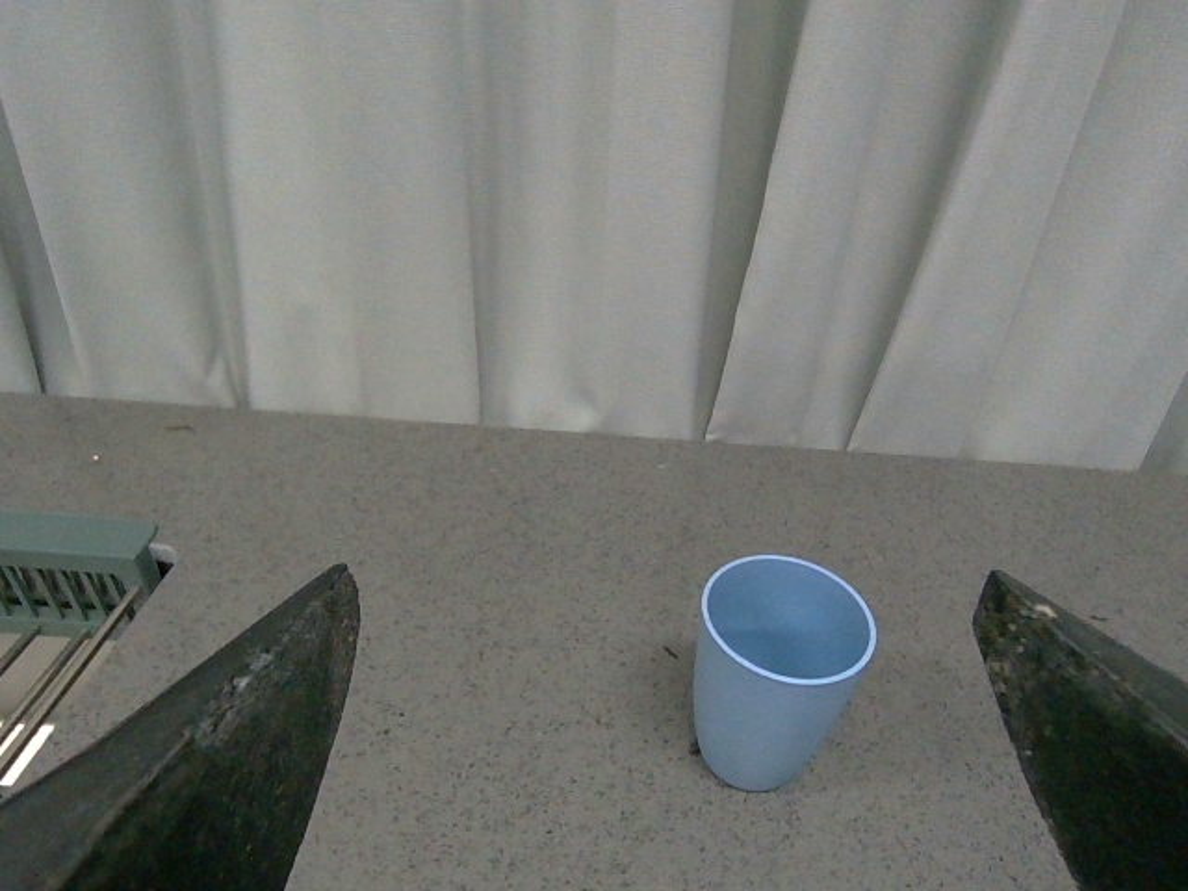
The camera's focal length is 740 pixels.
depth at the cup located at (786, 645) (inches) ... 15
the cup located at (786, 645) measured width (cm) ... 7
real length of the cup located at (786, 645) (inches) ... 5
